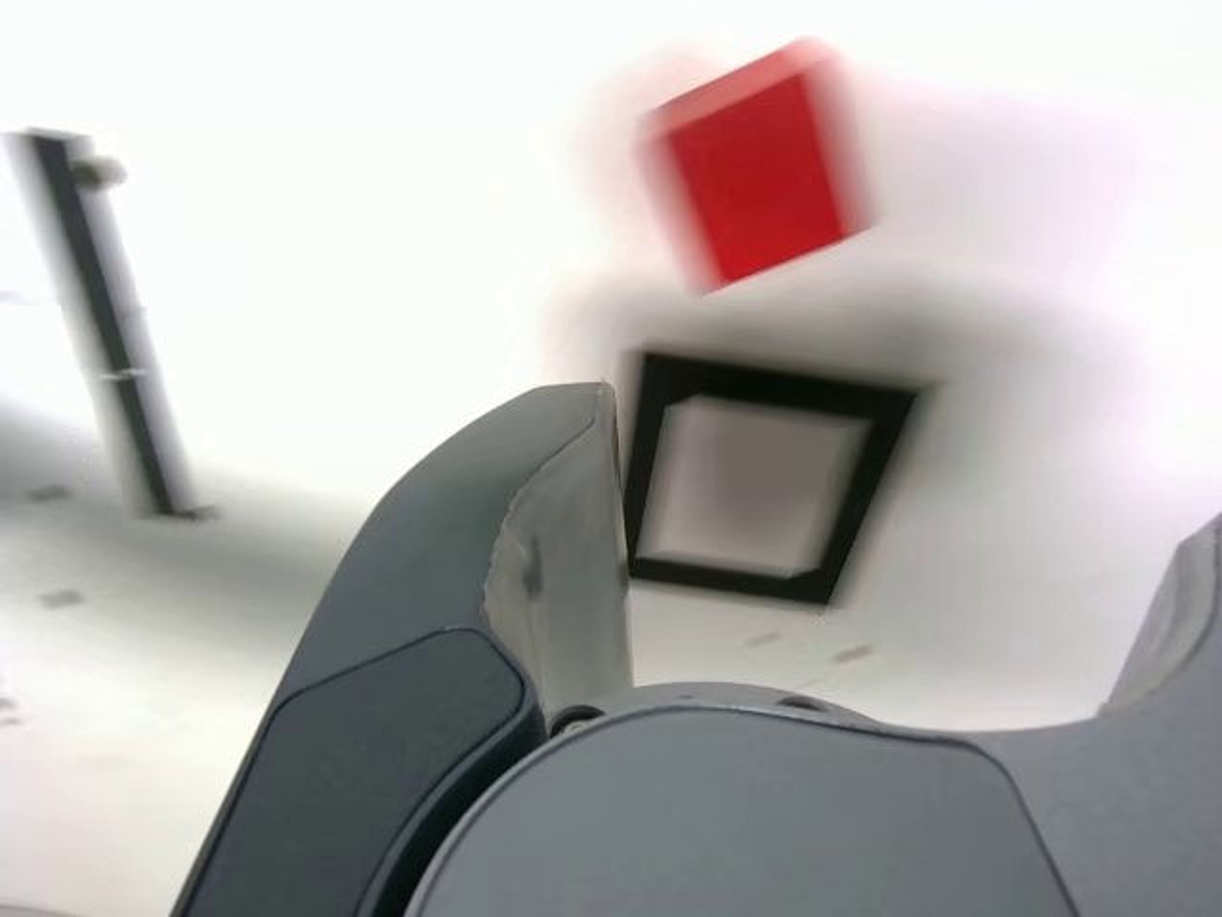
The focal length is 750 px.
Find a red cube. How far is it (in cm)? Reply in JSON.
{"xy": [757, 167], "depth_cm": 16.8}
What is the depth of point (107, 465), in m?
0.293
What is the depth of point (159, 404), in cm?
27.3
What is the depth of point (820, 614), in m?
0.303
